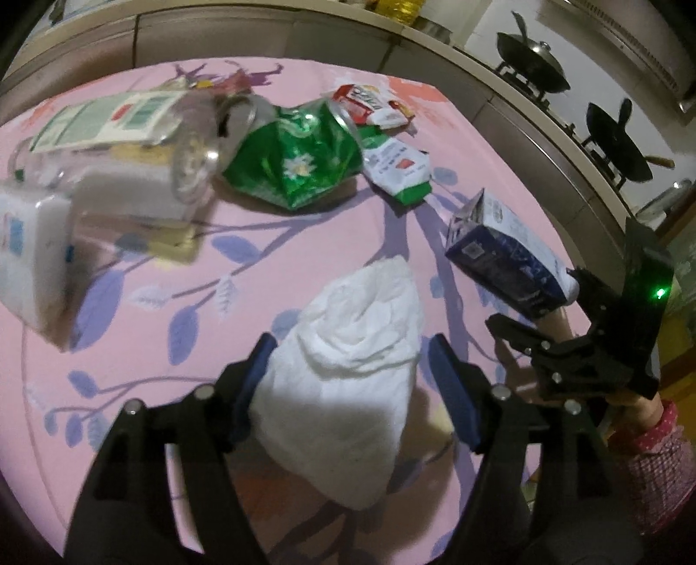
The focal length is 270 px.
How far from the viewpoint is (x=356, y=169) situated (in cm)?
16.3

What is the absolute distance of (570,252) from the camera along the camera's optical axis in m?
0.431

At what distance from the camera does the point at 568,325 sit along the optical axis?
0.761 ft

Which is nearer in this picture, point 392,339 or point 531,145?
point 392,339

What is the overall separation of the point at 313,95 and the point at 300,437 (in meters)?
0.315

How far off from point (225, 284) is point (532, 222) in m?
0.353

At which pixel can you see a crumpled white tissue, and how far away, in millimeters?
(352,370), 102 millimeters

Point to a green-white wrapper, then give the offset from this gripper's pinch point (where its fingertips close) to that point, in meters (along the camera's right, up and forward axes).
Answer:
(398, 167), offset (0.037, 0.120, 0.066)

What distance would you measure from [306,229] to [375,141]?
0.115 metres

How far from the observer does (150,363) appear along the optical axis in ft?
0.308

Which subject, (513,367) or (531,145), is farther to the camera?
(531,145)

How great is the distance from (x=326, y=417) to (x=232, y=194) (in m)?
0.137

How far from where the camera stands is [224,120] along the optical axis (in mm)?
128

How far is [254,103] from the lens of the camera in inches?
4.80

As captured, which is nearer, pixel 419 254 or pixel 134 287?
pixel 134 287

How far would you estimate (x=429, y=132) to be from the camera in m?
0.304

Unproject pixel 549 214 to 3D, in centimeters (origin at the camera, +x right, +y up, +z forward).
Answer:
(41.9, 13.0, 44.9)

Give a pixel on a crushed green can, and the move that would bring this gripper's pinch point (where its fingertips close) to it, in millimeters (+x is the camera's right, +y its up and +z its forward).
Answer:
(300, 157), offset (-30, 104, 14)

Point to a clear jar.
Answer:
(130,144)

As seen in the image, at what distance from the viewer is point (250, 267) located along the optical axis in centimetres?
13.5

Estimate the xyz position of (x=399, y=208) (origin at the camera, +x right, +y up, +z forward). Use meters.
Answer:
(0.036, 0.051, 0.198)

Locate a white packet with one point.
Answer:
[31,257]

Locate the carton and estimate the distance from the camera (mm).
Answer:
[504, 252], 166 mm
